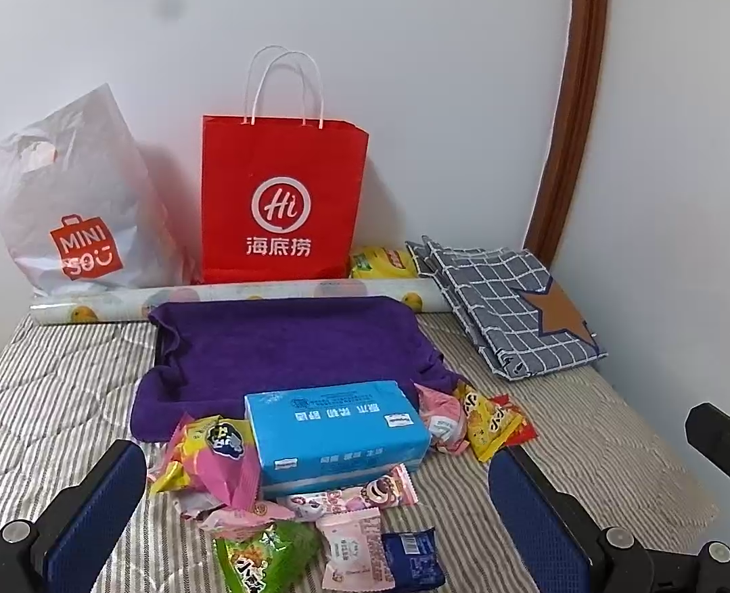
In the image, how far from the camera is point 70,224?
0.447 metres

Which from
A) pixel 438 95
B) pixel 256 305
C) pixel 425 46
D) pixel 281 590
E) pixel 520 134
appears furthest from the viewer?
pixel 520 134

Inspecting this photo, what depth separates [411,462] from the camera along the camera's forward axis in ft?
1.213

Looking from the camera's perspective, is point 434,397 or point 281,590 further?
point 434,397

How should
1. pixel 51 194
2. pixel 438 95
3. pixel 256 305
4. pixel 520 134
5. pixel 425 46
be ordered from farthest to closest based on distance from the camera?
1. pixel 520 134
2. pixel 438 95
3. pixel 425 46
4. pixel 256 305
5. pixel 51 194

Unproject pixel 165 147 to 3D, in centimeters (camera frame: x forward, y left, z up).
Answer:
(57.4, 30.6, 24.2)

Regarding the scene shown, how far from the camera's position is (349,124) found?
0.626m

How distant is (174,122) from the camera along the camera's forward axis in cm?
56.1

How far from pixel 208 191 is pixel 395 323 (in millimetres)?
323

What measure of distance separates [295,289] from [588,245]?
597mm

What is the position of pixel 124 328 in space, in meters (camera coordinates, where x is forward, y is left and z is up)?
(0.511, 0.332, -0.040)

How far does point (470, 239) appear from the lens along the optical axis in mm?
856

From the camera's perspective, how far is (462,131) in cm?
72.6

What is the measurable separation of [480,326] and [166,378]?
0.422 meters

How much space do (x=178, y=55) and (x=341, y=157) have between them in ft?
0.990

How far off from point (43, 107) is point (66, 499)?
0.682 m

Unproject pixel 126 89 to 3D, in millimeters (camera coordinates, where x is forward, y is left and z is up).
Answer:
(506, 350, 328)

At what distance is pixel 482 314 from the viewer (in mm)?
602

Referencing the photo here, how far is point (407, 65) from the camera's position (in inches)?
24.85

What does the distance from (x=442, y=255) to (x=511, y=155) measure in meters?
0.299

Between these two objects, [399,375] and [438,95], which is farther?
[438,95]

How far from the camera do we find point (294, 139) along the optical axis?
1.762ft

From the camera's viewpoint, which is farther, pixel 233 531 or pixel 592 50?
pixel 592 50
